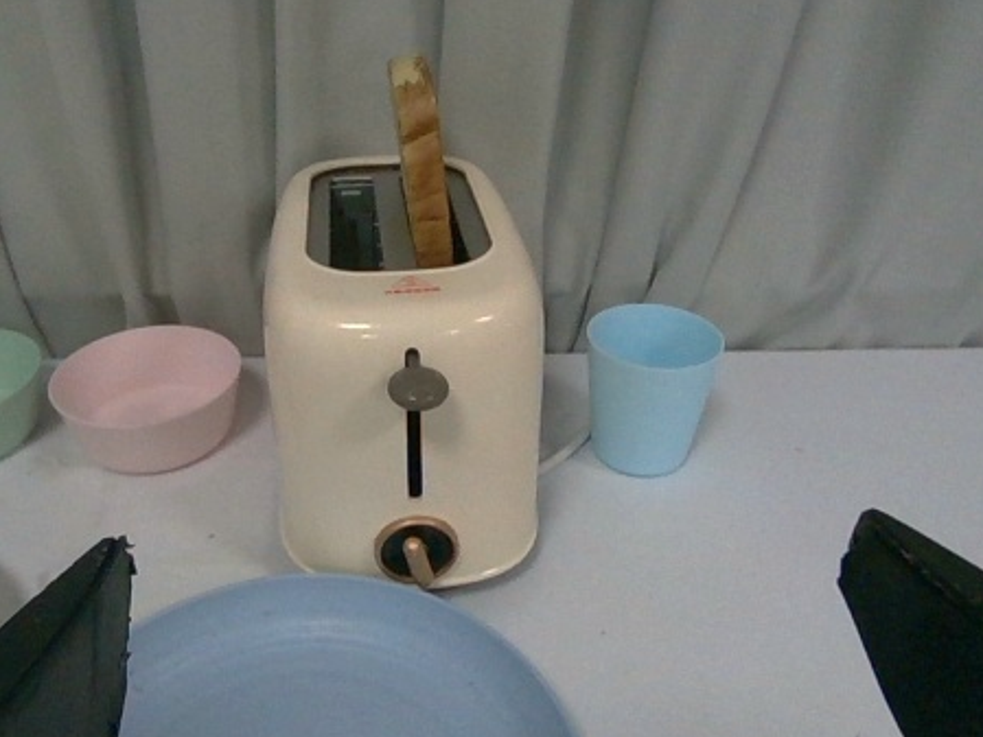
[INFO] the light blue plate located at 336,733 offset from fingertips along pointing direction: 15.8 centimeters.
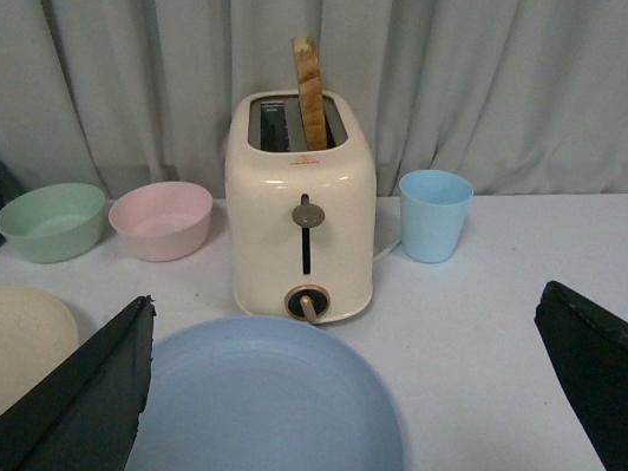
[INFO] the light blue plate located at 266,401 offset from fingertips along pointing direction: 15.8 centimeters.
